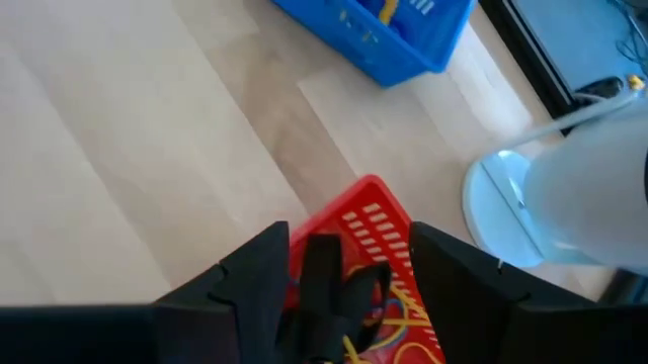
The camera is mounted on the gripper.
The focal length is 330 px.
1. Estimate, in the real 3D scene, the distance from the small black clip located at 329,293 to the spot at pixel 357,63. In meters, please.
around 0.176 meters
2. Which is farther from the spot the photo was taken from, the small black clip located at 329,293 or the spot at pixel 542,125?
the spot at pixel 542,125
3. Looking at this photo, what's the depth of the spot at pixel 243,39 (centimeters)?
around 23.7 centimeters
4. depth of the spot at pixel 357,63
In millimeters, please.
around 261 millimeters
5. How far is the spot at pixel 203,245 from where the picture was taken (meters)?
around 0.198 meters
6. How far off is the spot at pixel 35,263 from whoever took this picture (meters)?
around 0.167 meters
